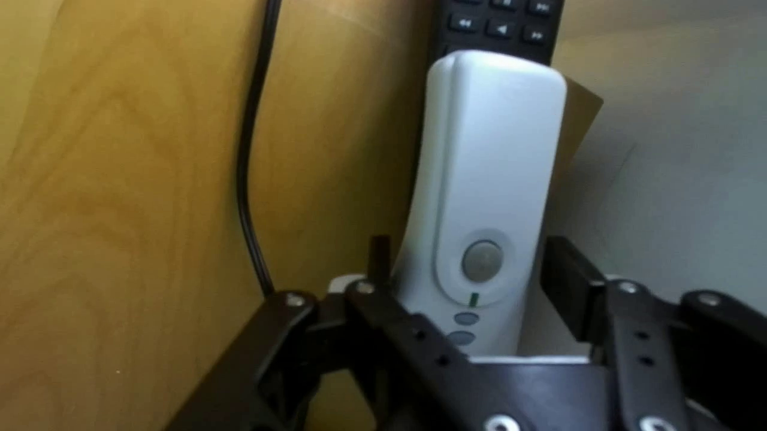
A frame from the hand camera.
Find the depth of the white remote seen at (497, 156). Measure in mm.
about 147 millimeters
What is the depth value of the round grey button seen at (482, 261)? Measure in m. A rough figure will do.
about 0.15 meters
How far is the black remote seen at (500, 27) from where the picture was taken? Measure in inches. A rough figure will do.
about 6 inches
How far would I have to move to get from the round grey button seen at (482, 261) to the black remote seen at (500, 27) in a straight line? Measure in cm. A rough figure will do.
about 9 centimeters
